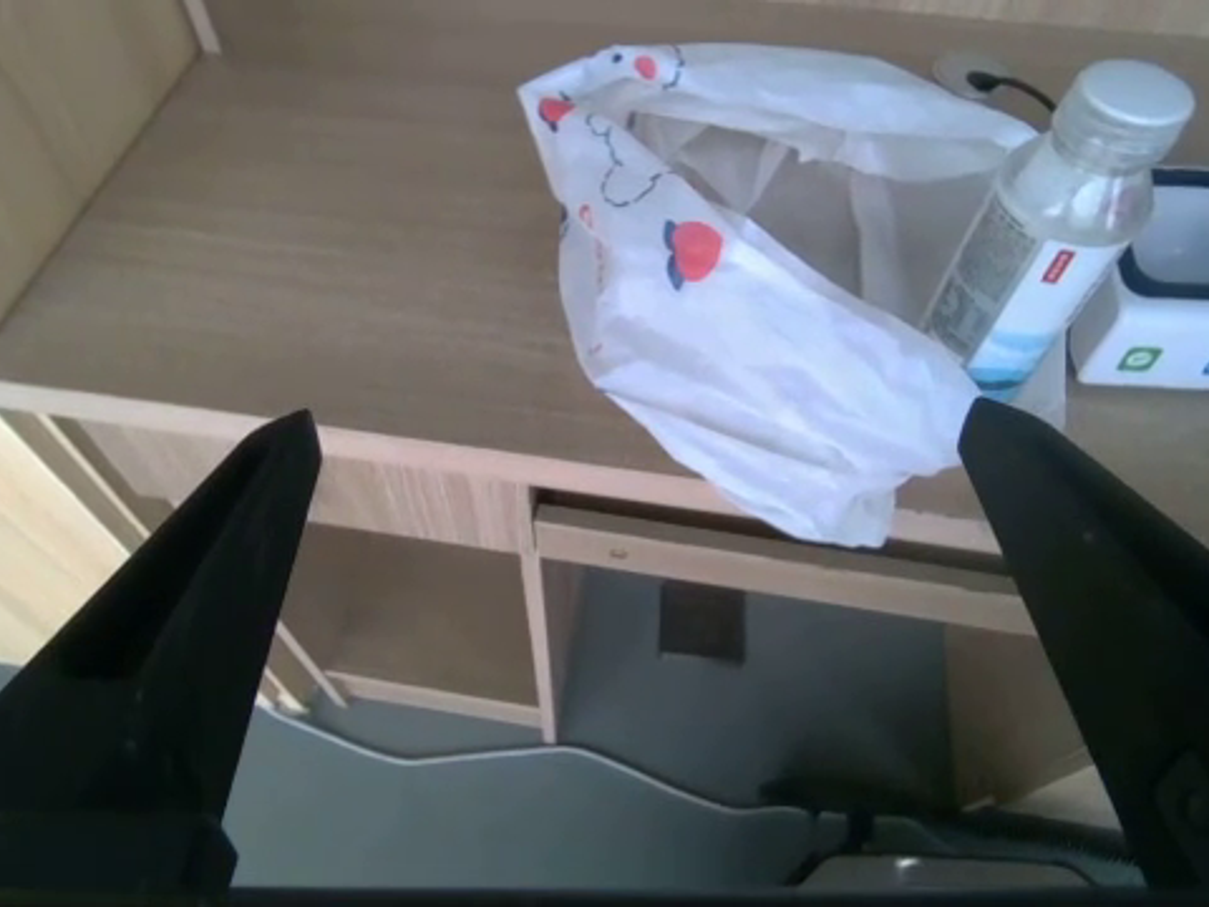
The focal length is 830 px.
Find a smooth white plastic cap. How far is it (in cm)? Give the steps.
Location: (1127, 104)
Edges: (1074, 86), (1173, 145)
Span in the image = sqrt((1173 - 1074)^2 + (145 - 86)^2) = 115 px
Actual span: about 3.9 cm
Depth = focal length * actual span / span in the image = 830 * 3.9 / 115 = 28.1 cm
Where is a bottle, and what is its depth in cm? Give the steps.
Location: (1066, 212)
Edges: (997, 172), (1114, 260)
Span in the image = sqrt((1114 - 997)^2 + (260 - 172)^2) = 146 px
Actual span: about 5.5 cm
Depth = focal length * actual span / span in the image = 830 * 5.5 / 146 = 31.3 cm
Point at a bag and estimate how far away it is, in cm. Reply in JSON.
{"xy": [769, 172], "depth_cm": 53.5}
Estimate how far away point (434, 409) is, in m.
0.446
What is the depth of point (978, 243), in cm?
34.1
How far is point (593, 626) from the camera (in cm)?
111.1
